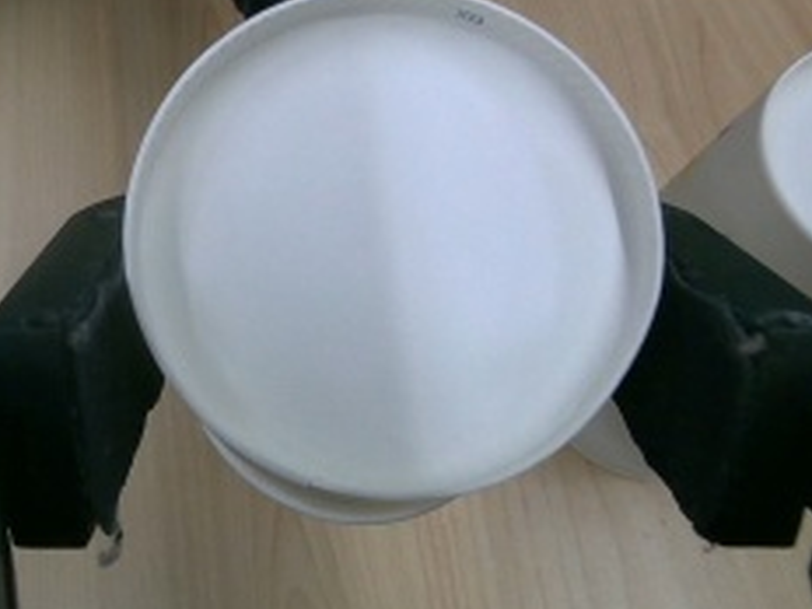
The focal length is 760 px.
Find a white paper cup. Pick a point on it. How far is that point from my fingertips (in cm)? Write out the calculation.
Where the fingertips would meet: at (373, 250), depth ~ 11.2 cm
White paper cup: at (393, 253), depth ~ 7.9 cm
Ahead = object depth - fingertip depth = 7.9 - 11.2 = -3.3 cm
Right of the fingertips ~ -0.1 cm
Down from the fingertips ~ -0.2 cm
Distance = sqrt(ahead**2 + right**2 + down**2) = sqrt((-3.3)**2 + (-0.1)**2 + (-0.2)**2) = 3.3 cm
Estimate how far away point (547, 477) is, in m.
0.275
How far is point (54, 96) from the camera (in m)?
0.369
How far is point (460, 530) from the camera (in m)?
0.270
